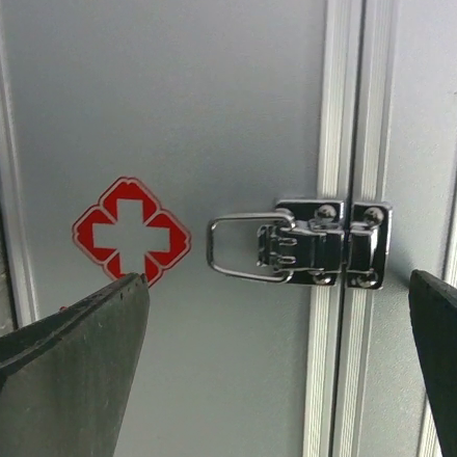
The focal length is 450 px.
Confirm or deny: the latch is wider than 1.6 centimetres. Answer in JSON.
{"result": true}
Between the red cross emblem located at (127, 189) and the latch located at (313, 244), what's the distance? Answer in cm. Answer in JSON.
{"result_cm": 6.3}
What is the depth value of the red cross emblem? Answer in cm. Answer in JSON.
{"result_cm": 14.7}
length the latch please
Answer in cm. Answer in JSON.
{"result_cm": 5.9}
